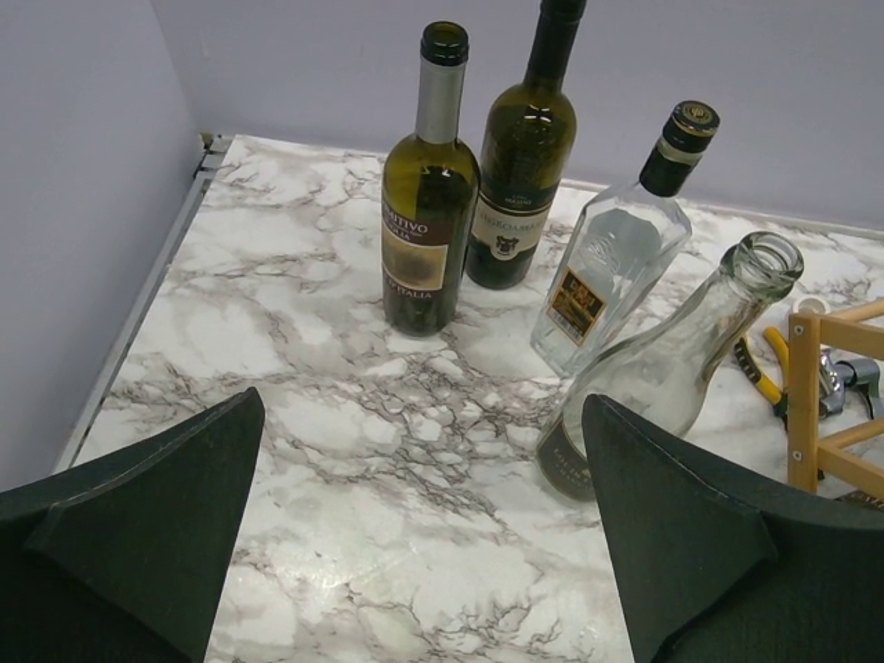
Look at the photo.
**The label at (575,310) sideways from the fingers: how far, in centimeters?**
right by 11.6

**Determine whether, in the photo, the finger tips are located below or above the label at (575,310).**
below

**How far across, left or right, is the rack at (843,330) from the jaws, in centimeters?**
right by 29.2

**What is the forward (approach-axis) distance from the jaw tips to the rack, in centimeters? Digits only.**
17.0

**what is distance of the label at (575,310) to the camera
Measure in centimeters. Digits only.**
45.7

